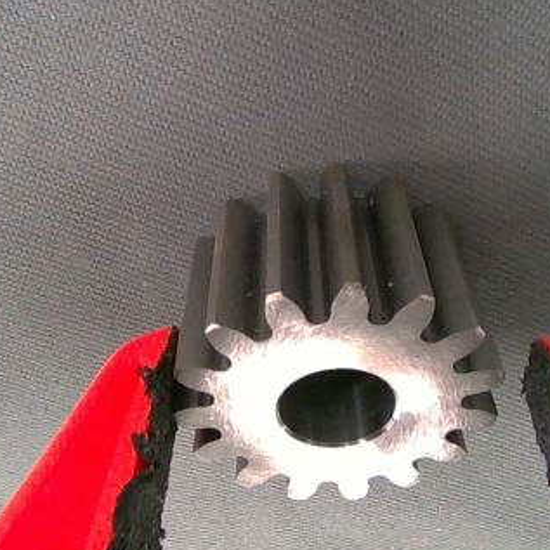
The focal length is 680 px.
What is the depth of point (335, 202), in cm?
8.7
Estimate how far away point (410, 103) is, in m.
0.09
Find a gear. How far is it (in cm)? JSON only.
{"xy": [339, 361], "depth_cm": 7.9}
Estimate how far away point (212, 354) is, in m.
0.08
